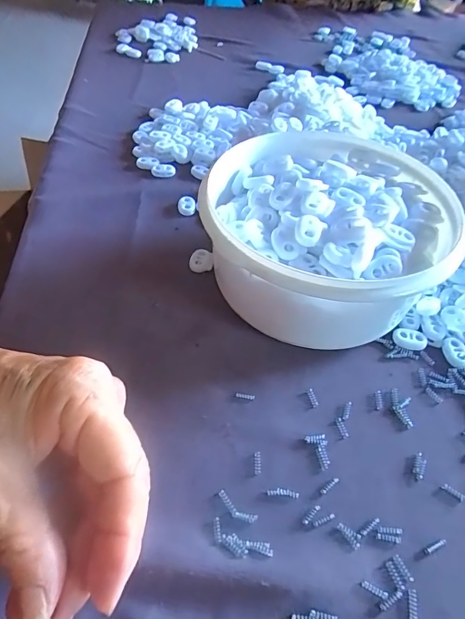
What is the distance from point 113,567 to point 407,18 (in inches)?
36.67

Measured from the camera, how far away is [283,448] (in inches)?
8.71

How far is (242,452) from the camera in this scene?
0.716ft

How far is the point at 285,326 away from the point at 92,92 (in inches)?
16.89

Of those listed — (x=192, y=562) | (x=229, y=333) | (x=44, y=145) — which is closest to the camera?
(x=192, y=562)

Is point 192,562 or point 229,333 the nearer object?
point 192,562

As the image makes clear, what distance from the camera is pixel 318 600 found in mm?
176

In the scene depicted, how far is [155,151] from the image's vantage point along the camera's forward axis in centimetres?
39.3

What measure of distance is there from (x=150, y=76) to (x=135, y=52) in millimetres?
61

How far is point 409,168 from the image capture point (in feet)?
0.893

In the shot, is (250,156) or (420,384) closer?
(420,384)

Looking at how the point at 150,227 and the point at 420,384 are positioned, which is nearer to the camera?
the point at 420,384

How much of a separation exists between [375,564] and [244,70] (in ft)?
1.942

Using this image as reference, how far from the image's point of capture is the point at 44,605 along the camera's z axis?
5.25 inches

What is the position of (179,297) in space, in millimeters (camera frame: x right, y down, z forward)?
(-39, -9, 285)

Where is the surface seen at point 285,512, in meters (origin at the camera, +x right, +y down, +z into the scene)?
(0.027, 0.103, 0.201)

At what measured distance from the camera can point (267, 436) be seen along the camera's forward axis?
8.85 inches

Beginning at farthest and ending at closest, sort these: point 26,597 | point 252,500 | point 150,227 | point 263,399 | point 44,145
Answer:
point 44,145 > point 150,227 > point 263,399 > point 252,500 > point 26,597

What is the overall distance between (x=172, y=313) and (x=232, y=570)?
0.155 m

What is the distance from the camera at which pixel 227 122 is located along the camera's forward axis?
0.417m

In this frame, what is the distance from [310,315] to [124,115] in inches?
14.46

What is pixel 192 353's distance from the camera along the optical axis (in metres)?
0.256

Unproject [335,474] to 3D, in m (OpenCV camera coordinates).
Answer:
(0.055, 0.088, 0.212)
